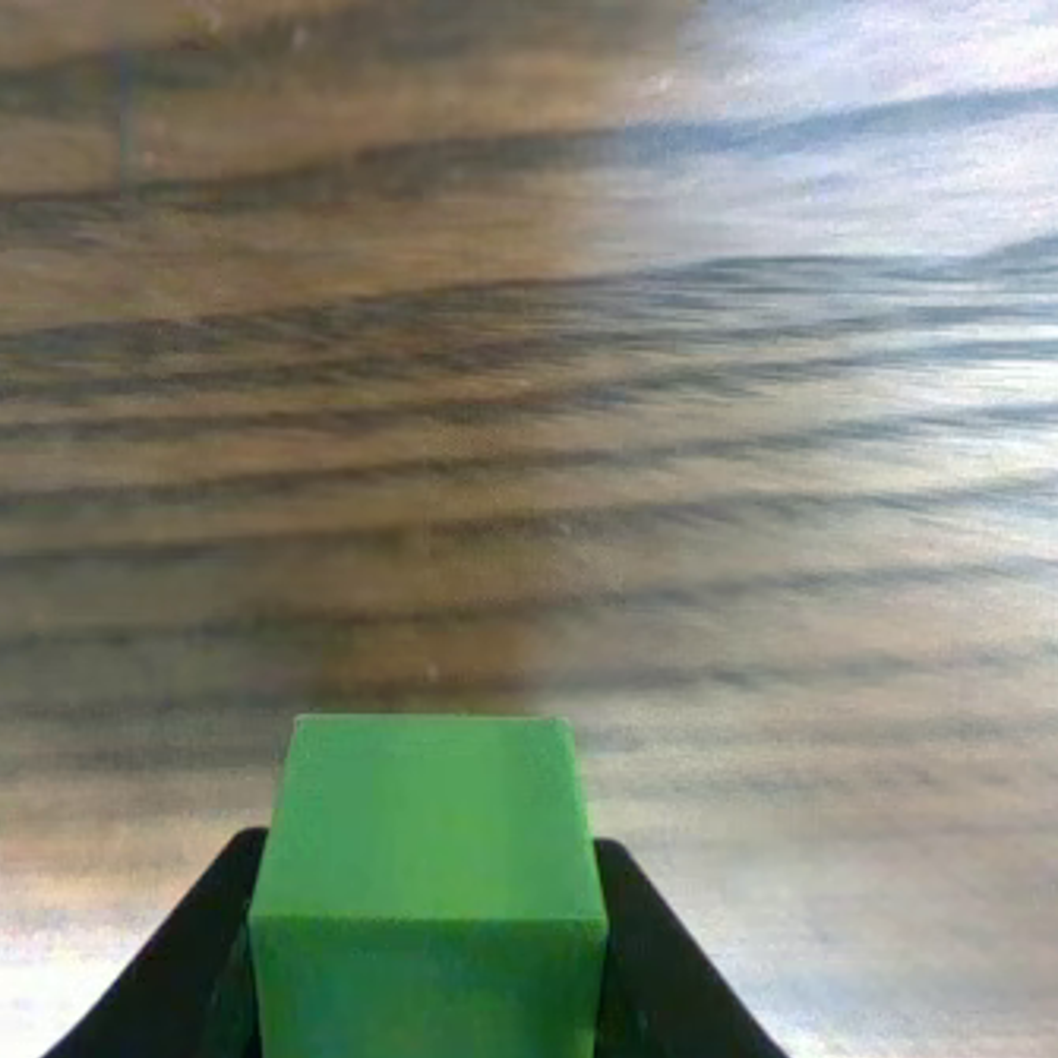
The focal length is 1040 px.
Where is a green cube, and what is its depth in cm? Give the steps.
Position in the image: (427, 917)
Edge pixels: (251, 925), (604, 925)
Span in the image = 604 − 251 = 353 px
True span ≈ 2.5 cm
Distance = focal length × true span ÷ span in the image = 1040 × 2.5 ÷ 353 = 7.4 cm
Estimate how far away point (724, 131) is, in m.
0.089
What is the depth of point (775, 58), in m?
0.087
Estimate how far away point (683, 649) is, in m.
0.112
